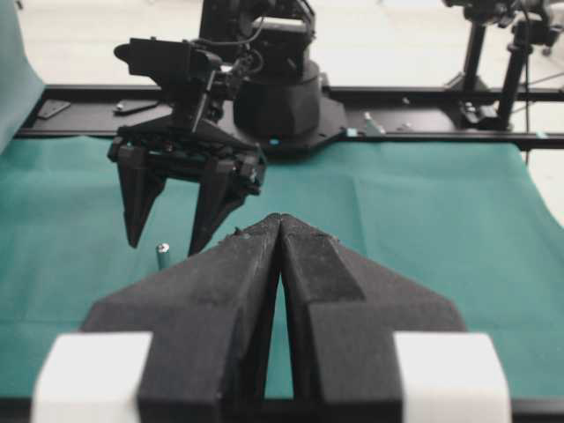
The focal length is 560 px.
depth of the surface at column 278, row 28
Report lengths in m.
In this image, the depth of the surface at column 278, row 28 is roughly 0.610 m.
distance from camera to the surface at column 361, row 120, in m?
Along the camera's viewing axis, the surface at column 361, row 120 is 0.768 m out.
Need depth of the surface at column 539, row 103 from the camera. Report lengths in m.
The estimated depth of the surface at column 539, row 103 from the camera is 0.867 m.
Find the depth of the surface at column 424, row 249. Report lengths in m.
Along the camera's viewing axis, the surface at column 424, row 249 is 0.538 m out.
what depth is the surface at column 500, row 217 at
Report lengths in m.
The surface at column 500, row 217 sits 0.587 m from the camera.
